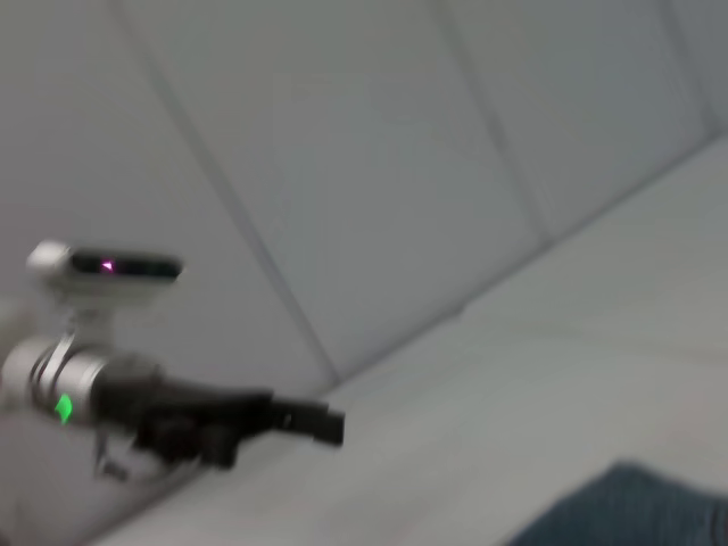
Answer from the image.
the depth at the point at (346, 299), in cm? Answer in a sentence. The point at (346, 299) appears at a camera distance of 93.3 cm.
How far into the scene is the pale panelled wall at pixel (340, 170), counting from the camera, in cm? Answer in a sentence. The distance from the camera to the pale panelled wall at pixel (340, 170) is 90.5 cm.
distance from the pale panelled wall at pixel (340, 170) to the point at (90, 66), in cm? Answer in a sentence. The distance of the pale panelled wall at pixel (340, 170) from the point at (90, 66) is about 31.6 cm.
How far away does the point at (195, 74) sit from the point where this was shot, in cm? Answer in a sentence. The depth of the point at (195, 74) is 82.5 cm.
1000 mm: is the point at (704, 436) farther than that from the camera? nope
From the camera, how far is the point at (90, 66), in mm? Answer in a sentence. The camera is separated from the point at (90, 66) by 782 mm.
